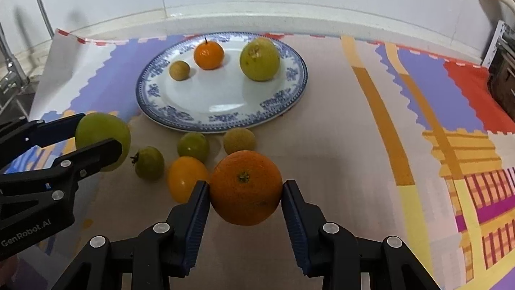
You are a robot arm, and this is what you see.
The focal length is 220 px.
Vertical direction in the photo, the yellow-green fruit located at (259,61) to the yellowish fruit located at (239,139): down.
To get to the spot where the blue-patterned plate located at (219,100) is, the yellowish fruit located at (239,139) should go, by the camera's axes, 0.024 meters left, 0.040 meters up and 0.063 meters forward.
